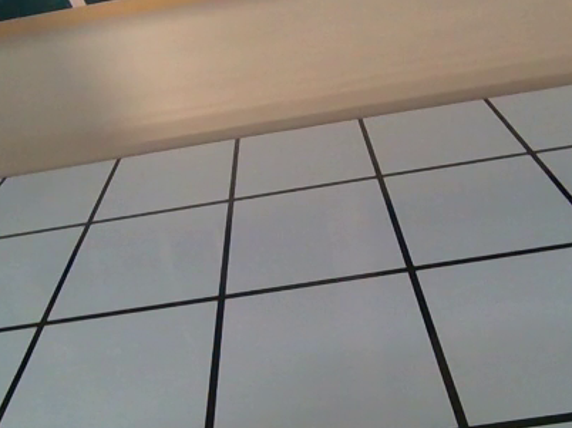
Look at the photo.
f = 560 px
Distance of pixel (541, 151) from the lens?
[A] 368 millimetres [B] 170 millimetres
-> A
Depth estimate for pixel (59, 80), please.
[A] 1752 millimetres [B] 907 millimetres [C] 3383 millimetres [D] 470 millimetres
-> D
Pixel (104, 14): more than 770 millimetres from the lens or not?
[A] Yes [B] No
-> B
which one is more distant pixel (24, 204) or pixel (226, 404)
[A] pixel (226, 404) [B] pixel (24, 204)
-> B
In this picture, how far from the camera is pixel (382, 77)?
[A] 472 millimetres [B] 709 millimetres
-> A
